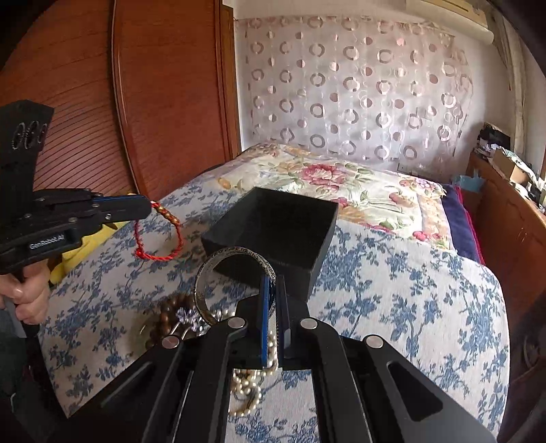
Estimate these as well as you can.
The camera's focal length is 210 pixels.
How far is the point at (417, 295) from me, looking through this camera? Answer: 20.4 centimetres.
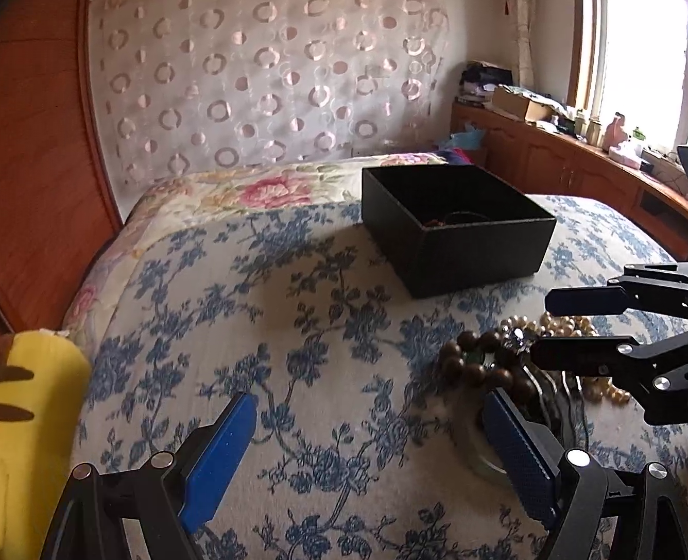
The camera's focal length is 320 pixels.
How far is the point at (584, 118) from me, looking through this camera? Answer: 123.7 centimetres.
